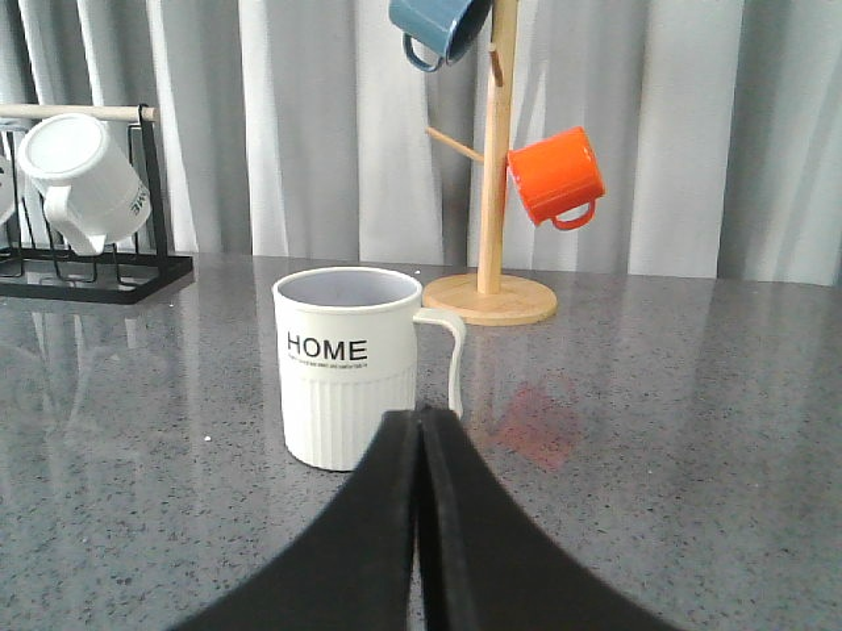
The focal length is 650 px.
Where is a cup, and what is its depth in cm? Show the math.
Position in the image: (92, 189)
Opposite edges: (44, 205), (122, 154)
Size in the image = sqrt((122 - 44)^2 + (205 - 154)^2) = 93 px
Physical size: about 8.1 cm
Distance = focal length * physical size / size in the image = 650 * 8.1 / 93 = 56.6 cm
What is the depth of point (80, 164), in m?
0.563
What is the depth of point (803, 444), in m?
0.394
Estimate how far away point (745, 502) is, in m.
0.339
